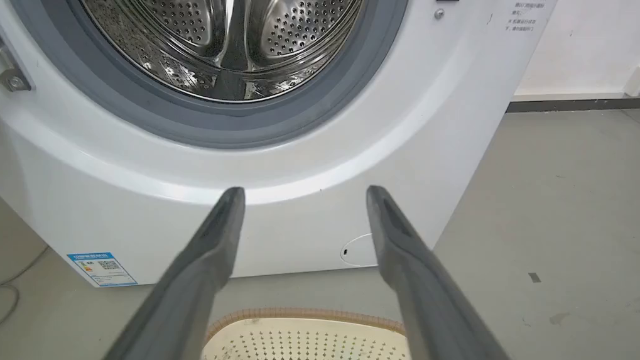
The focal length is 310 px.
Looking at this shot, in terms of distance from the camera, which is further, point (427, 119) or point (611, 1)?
point (611, 1)

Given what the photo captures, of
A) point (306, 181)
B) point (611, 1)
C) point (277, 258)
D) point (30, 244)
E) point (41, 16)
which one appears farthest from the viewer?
point (611, 1)

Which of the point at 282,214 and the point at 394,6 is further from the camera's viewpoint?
the point at 282,214

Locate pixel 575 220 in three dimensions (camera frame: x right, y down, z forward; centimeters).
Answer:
(58.2, 9.2, 69.9)

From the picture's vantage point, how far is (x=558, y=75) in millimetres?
915

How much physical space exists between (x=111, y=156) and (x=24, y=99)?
0.098 m

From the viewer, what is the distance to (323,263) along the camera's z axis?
547mm

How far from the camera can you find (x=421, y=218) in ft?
1.565

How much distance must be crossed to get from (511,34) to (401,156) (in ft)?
0.532

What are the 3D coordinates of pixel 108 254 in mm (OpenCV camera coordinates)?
(-327, 116, 461)

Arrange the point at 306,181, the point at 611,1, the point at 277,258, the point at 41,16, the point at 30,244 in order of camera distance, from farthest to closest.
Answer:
the point at 611,1, the point at 30,244, the point at 277,258, the point at 306,181, the point at 41,16

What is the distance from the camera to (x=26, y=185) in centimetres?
34.6

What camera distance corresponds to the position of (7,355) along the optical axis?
0.473m

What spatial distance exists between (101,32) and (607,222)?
101.2cm

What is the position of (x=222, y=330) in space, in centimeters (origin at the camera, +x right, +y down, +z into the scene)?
(-12.1, 18.7, 37.8)

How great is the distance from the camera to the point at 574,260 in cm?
62.5

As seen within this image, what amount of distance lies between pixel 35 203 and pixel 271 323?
336 millimetres

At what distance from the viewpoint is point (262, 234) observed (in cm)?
46.0

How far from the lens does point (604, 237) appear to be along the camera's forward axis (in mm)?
666

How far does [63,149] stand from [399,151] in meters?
0.382

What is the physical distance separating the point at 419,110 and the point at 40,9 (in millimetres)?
370

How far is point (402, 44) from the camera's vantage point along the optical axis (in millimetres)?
301
